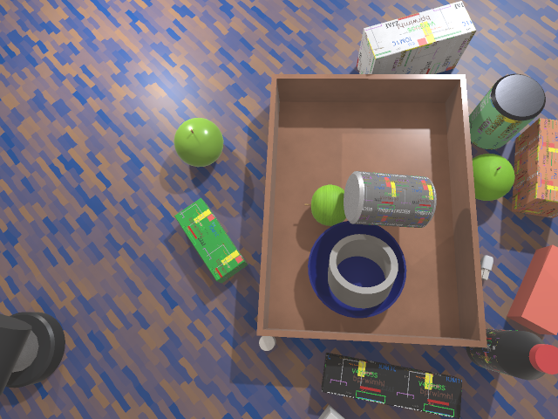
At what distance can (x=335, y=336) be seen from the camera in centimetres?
54.0

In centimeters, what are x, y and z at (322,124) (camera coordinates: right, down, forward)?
(7.4, -14.7, 69.9)

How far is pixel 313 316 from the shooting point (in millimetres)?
618

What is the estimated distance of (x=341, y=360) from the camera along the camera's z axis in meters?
0.567

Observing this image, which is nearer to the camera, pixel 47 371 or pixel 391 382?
pixel 391 382

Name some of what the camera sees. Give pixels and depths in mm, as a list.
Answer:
- can (389, 200): 537 mm
- box (536, 170): 583 mm
- plug (486, 266): 608 mm

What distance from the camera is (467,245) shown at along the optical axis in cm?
57.6

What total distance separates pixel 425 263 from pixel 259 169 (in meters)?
0.307

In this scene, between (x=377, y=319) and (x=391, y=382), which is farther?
(x=377, y=319)

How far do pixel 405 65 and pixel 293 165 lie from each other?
0.797 feet

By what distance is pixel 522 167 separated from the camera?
62.8 centimetres

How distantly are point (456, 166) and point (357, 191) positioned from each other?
7.70 inches

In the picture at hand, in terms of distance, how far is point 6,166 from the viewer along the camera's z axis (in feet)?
2.375

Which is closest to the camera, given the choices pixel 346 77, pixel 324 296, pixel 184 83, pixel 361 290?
pixel 361 290

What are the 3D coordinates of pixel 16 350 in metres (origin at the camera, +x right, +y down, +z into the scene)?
(-0.349, 0.187, 0.538)

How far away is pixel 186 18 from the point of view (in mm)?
779

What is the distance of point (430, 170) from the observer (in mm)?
664

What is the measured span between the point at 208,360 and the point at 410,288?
32.5cm
